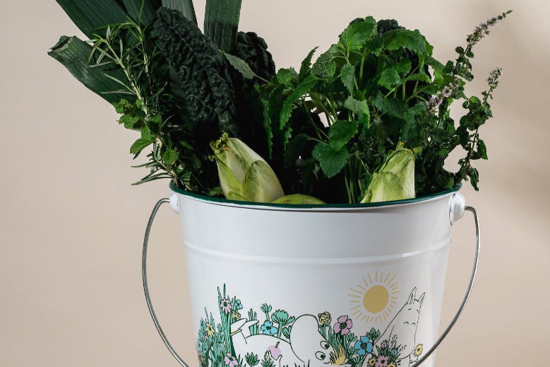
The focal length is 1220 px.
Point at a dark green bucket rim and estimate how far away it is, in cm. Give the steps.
Pixel: (311, 206)
Edges: (169, 187), (455, 191)
Size in pixels = sqrt((455 - 169)^2 + (191 - 187)^2) = 286 px
Physical size: about 23.6 cm
Depth = focal length * physical size / size in pixels = 1220 * 23.6 / 286 = 100.7 cm
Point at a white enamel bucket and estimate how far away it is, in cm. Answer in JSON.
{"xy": [315, 327], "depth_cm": 103.8}
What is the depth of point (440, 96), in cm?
104.1
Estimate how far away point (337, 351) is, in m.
1.046
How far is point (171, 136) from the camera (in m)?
1.105
